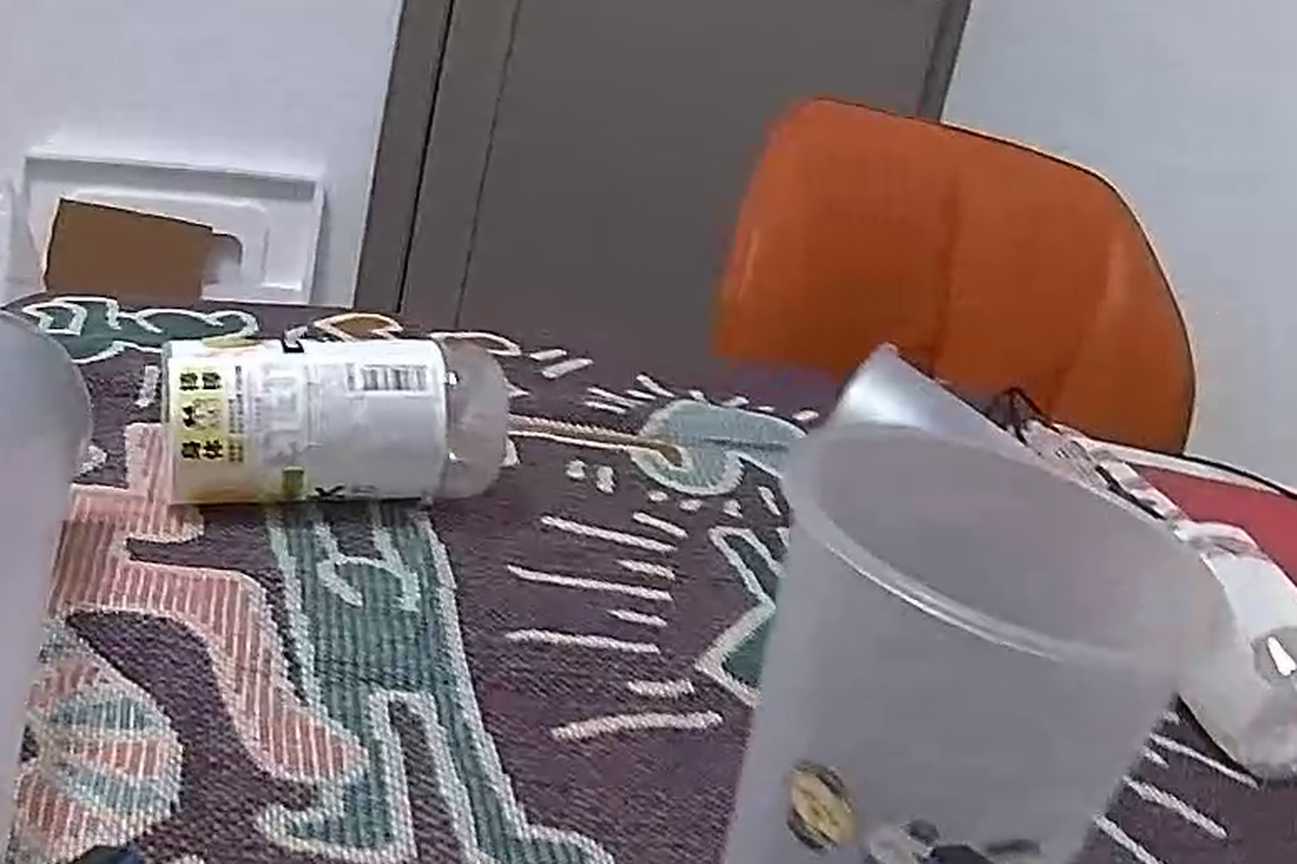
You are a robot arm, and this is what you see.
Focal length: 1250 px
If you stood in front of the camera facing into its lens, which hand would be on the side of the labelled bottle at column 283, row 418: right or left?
Right

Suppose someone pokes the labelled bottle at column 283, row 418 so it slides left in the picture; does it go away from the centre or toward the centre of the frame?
Away from the centre

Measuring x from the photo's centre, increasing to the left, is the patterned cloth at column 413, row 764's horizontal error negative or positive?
Positive

